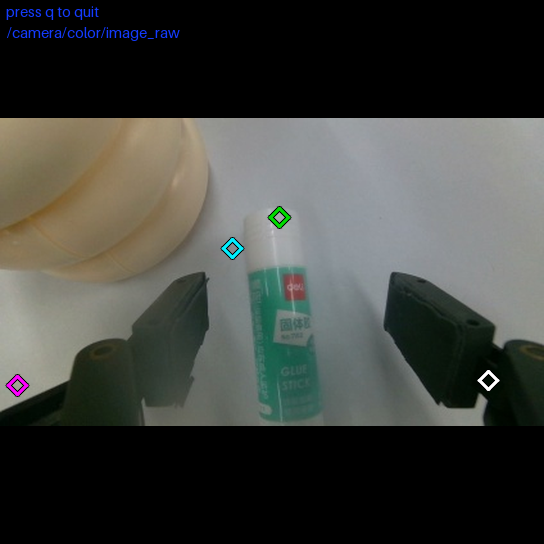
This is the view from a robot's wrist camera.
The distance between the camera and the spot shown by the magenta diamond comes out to 14.0 centimetres.
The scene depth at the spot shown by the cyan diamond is 14.0 centimetres.
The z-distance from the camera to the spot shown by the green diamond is 11.4 centimetres.
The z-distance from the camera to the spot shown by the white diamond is 6.3 centimetres.
